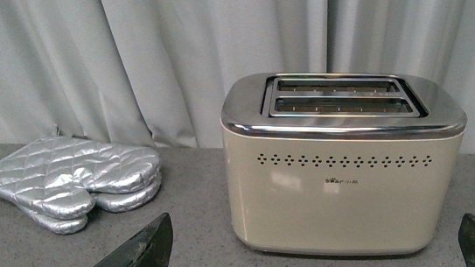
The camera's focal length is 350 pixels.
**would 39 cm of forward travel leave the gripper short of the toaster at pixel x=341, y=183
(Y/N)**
N

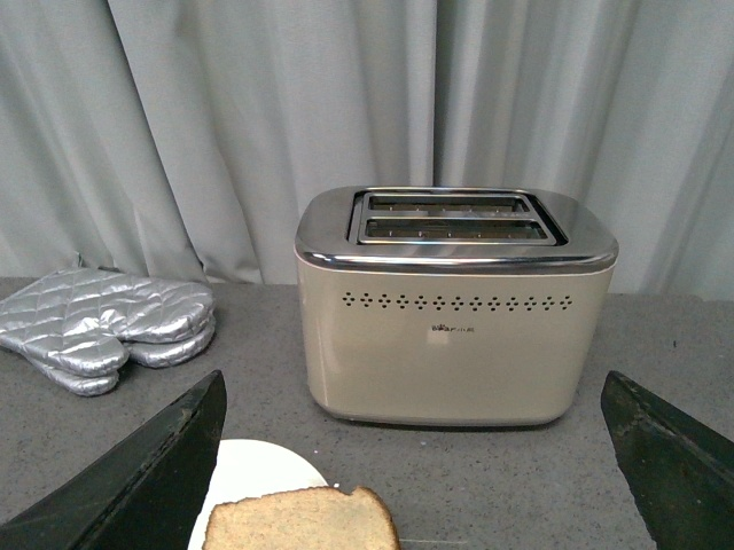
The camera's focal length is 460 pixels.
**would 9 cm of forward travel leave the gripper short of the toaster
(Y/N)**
Y

